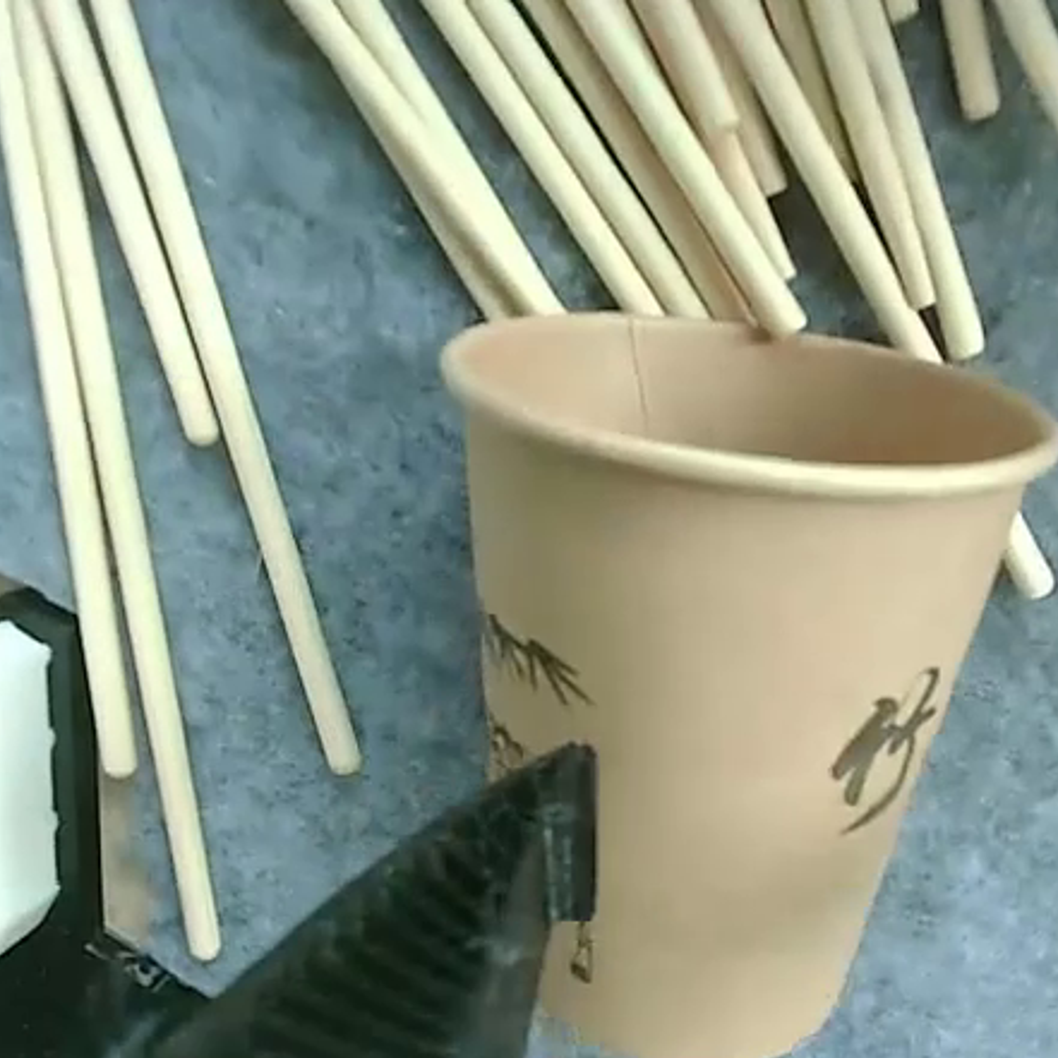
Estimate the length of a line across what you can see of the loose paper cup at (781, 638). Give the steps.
Real size ≈ 10.1 cm
Opposite edges: (742, 328), (830, 1013)
Size in the image = sqrt((830 - 742)^2 + (1013 - 328)^2) = 691 px
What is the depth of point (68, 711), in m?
0.195
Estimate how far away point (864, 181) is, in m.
0.162
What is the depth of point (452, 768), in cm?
19.2
